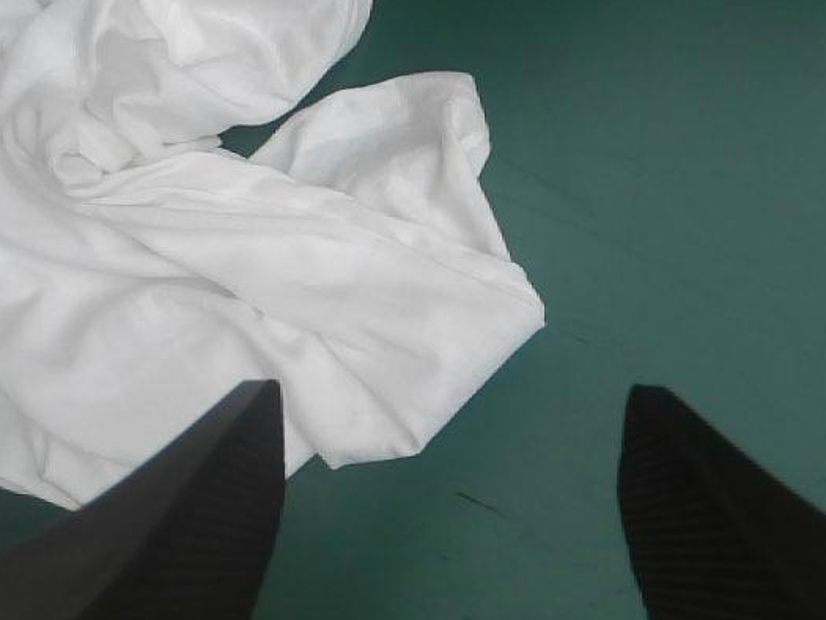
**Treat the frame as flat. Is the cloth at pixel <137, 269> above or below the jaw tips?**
Above.

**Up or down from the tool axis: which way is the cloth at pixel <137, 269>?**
Down.

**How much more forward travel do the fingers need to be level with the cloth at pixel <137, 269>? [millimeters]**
174 millimeters.

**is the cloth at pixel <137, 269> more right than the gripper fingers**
No.

